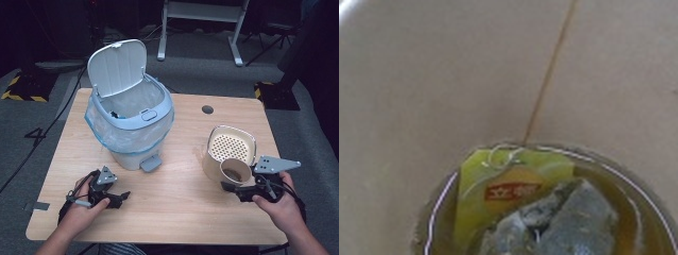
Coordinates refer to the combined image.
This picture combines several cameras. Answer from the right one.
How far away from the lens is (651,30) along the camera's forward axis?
0.103 meters

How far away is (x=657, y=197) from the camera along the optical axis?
13.0 cm

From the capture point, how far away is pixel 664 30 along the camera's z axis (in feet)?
0.329

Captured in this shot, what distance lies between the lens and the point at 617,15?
0.106 metres

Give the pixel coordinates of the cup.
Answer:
(400,121)

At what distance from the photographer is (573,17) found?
4.46 inches
